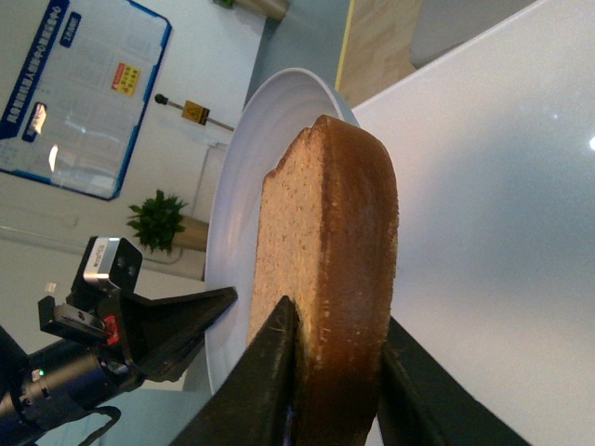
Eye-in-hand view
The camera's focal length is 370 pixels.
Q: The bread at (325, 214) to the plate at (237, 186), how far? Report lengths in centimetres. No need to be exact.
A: approx. 21 cm
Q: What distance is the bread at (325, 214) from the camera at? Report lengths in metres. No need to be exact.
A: approx. 0.08 m
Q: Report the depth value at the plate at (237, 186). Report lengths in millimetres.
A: approx. 277 mm
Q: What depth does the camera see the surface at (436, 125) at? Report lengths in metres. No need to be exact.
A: approx. 0.57 m
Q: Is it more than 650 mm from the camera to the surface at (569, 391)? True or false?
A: false
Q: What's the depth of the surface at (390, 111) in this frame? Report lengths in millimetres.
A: approx. 678 mm
